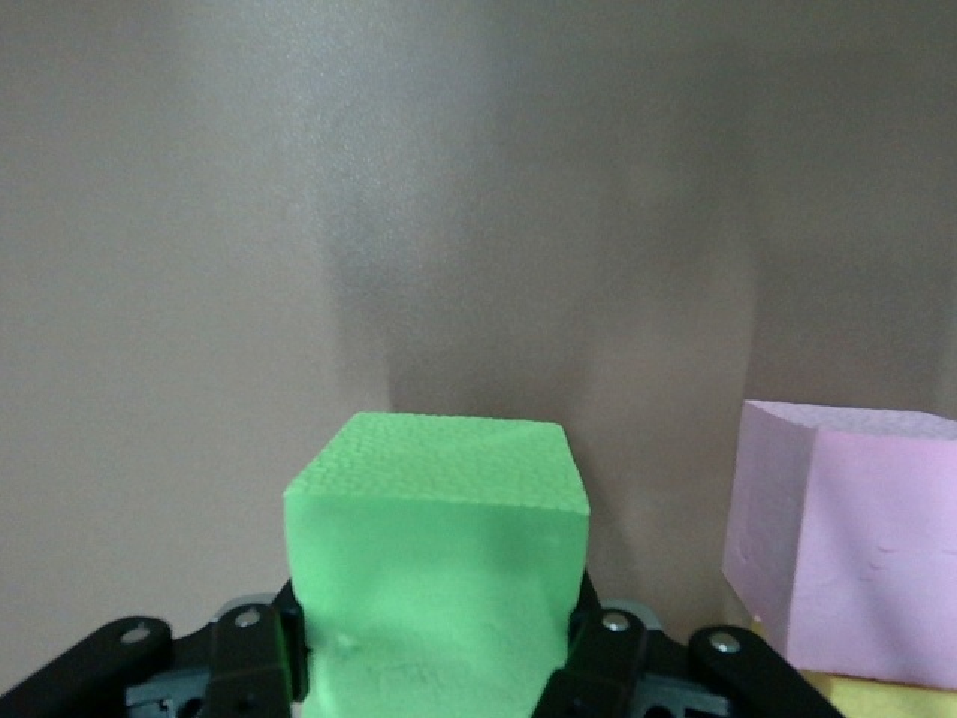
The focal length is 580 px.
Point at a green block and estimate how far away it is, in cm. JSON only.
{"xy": [437, 530], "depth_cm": 11.2}
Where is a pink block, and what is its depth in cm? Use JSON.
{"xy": [842, 542], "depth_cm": 14.6}
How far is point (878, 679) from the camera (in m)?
0.150
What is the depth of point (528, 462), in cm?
13.5
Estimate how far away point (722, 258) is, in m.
0.194
